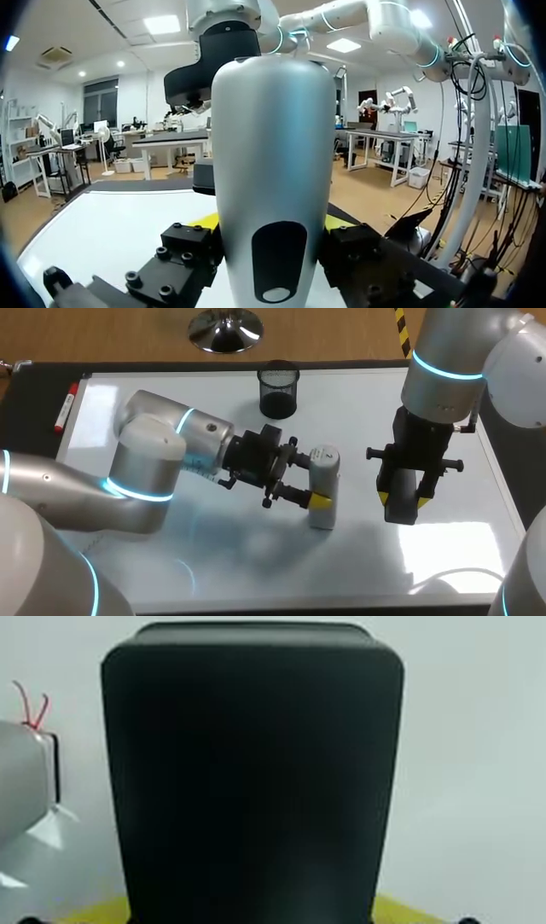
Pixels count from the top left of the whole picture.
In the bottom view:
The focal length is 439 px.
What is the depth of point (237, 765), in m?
0.07
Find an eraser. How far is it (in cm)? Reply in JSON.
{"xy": [250, 791], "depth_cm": 7.4}
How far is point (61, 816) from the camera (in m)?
0.21
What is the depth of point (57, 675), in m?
0.20
